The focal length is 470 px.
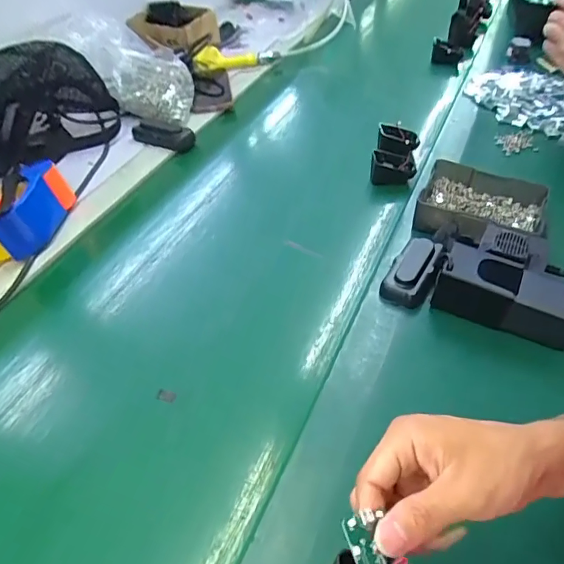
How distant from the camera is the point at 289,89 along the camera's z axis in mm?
1206

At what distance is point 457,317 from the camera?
1.721 ft

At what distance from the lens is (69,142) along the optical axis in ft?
2.850

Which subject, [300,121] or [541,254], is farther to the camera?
[300,121]

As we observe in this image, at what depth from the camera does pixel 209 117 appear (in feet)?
2.915

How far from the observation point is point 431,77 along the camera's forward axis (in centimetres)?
104.6

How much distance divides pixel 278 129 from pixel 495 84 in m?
0.652

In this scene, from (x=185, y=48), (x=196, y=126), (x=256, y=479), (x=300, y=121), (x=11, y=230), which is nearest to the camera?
(x=256, y=479)

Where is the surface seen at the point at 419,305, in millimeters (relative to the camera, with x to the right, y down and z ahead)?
(162, 28, 535)

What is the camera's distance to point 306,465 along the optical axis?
41.4 centimetres

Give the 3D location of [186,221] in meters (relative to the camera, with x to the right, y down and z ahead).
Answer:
(-0.132, -0.084, 0.691)

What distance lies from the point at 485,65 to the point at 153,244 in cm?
93.8

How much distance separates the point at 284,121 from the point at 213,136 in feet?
1.806

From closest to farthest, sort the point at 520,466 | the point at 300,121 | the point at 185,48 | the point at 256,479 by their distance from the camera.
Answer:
the point at 520,466 → the point at 256,479 → the point at 185,48 → the point at 300,121

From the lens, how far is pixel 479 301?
49.4 centimetres

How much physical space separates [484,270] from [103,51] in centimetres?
74.2

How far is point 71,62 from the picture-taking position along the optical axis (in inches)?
33.09

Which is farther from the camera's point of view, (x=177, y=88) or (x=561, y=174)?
(x=177, y=88)

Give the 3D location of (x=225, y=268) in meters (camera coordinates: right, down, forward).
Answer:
(-0.158, -0.035, 1.402)

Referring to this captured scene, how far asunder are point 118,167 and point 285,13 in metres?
0.777

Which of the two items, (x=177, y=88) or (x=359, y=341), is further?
(x=177, y=88)

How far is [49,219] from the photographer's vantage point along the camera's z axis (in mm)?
686

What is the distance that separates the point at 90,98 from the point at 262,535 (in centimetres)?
80.1
